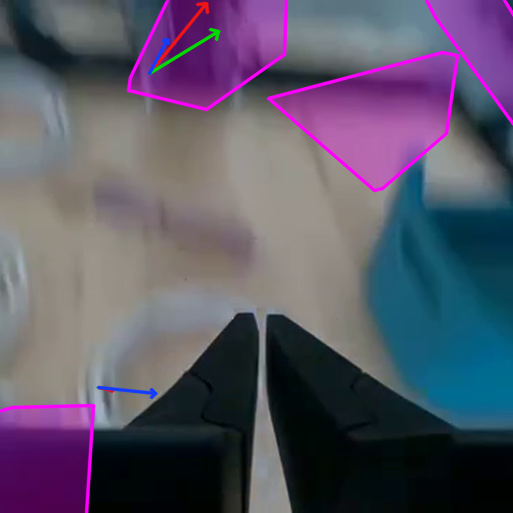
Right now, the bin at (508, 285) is 16.6 inches from the gripper tips.
